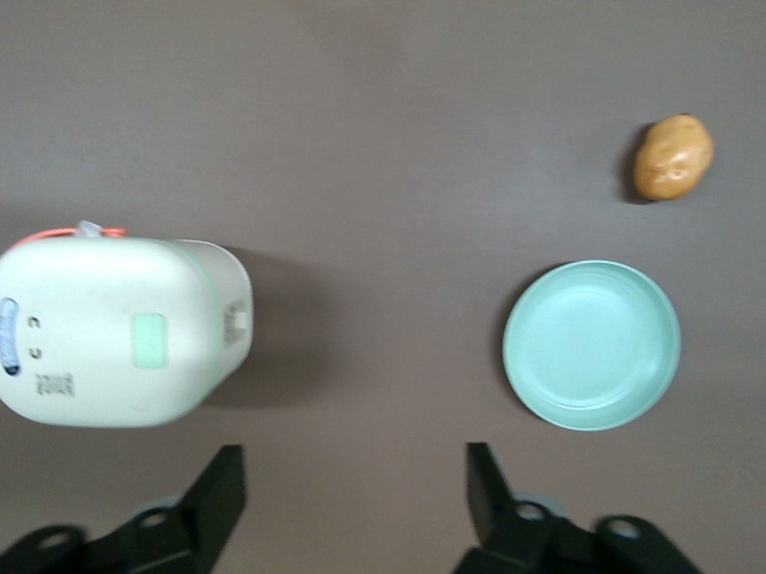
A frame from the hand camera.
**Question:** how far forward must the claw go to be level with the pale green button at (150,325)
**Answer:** 21.3 centimeters in the pointing direction.

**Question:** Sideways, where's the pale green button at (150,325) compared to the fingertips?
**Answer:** I'd say 18.3 centimeters to the left.

